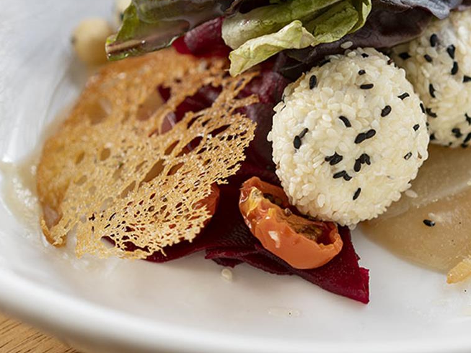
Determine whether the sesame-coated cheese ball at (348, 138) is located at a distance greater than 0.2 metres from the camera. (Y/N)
Y.

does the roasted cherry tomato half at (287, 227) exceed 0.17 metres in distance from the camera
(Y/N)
Y.

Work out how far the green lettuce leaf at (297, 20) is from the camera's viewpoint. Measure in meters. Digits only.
0.332

